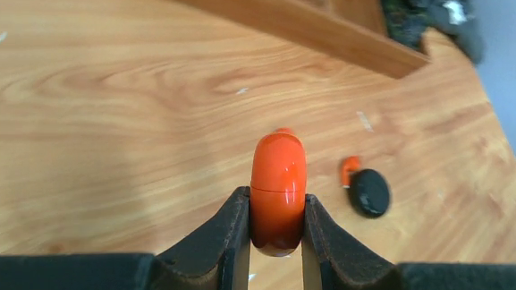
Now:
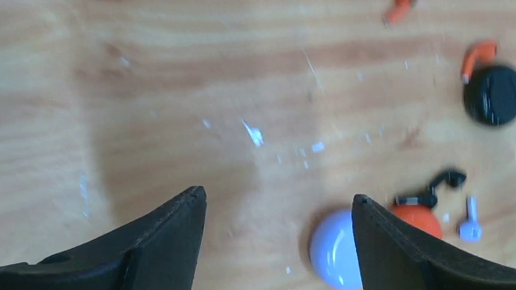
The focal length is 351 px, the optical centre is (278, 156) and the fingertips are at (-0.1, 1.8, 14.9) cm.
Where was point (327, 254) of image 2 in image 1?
out of view
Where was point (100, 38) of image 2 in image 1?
[44, 242]
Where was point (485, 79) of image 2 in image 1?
[359, 181]
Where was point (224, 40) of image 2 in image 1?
[147, 213]
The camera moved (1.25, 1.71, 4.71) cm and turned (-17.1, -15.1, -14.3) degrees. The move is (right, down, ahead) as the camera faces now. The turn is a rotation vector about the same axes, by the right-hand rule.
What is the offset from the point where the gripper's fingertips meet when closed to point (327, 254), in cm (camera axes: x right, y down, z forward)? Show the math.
Same point in image 1: out of view, so can't triangulate
Depth by eye ≈ 20.7 cm
Right of the camera = (x - centre x) * depth / focal length = (327 - 278) * 20.7 / 351 = 2.9 cm
Down from the camera = (y - centre y) * depth / focal length = (254 - 156) * 20.7 / 351 = 5.8 cm
Offset = (right, down, depth) - fingertips = (2.9, 5.8, 20.7) - (-0.1, 1.8, 14.9) = (3.0, 4.0, 5.8) cm
Would the fingertips close on that exact spot? no
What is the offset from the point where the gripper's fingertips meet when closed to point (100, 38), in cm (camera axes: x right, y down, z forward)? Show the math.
Same point in image 1: (44, 242)
Lens distortion: small
Corrected for the turn = (44, 242) rotated by (17.1, 15.1, 14.3) degrees = (161, 90)
Shift in x = 161 - 100 = 61 px
Pixels from centre = 161 - 278 = -117 px
Depth = (focal length * move right - pixels from centre * move ahead) / shift = (351 * 1.25 - (-117) * 4.71) / 61 = (438.75 - (-551.07)) / 61 = 989.82 / 61 = 16.2 cm
Right of the camera = (x - centre x) * depth / focal length = (100 - 278) * 16.2 / 351 = -8.2 cm
Down from the camera = (y - centre y) * depth / focal length = (38 - 156) * 16.2 / 351 = -5.4 cm
Offset = (right, down, depth) - fingertips = (-8.2, -5.4, 16.2) - (-0.1, 1.8, 14.9) = (-8.1, -7.2, 1.3) cm
Would the fingertips close on that exact spot? no
